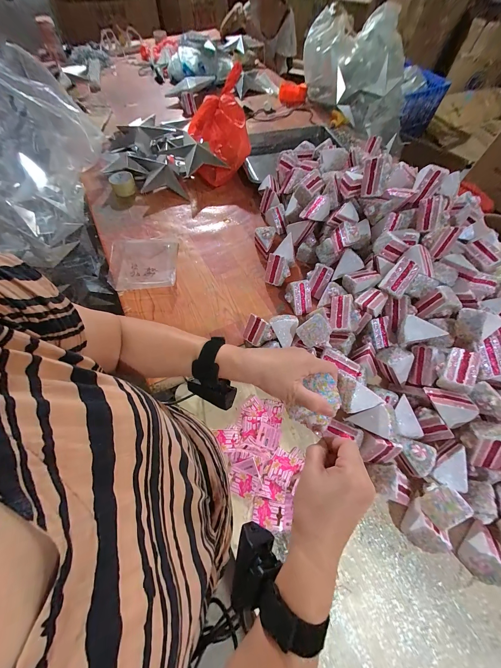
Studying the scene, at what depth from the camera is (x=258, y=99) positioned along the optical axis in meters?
1.195

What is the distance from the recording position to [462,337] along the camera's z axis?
1.764 ft

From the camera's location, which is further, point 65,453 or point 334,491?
point 334,491

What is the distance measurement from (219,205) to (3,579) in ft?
3.147

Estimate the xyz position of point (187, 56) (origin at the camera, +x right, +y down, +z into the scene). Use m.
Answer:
(-0.323, -1.429, 1.264)

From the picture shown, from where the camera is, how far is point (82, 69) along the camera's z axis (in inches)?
48.41

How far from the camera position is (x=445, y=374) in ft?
1.611

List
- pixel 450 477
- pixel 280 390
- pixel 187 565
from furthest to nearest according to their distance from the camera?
1. pixel 450 477
2. pixel 280 390
3. pixel 187 565

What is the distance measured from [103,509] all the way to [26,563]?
1.86 inches

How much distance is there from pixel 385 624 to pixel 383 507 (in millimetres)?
169

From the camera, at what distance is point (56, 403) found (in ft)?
0.534

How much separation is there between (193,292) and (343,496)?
59.2cm

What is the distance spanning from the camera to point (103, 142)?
1046mm

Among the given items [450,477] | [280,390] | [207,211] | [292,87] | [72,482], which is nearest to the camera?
[72,482]

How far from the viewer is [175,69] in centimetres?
136.6

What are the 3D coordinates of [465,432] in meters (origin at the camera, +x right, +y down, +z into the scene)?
(0.430, 0.197, 0.491)

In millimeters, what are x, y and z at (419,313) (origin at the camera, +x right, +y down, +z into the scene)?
(414, -51, 603)

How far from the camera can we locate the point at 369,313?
1.936ft

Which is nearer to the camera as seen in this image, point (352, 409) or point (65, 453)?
point (65, 453)

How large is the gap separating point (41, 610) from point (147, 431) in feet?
0.355

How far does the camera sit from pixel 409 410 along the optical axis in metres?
0.521

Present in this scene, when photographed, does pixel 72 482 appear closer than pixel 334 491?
Yes

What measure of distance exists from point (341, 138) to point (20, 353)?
52.87 inches
